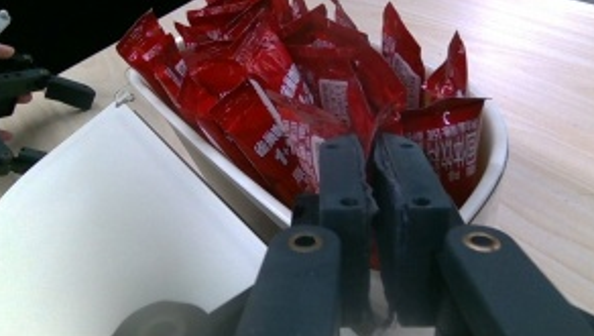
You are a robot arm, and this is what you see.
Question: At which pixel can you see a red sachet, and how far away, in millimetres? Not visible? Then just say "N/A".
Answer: [440, 139], 113 mm

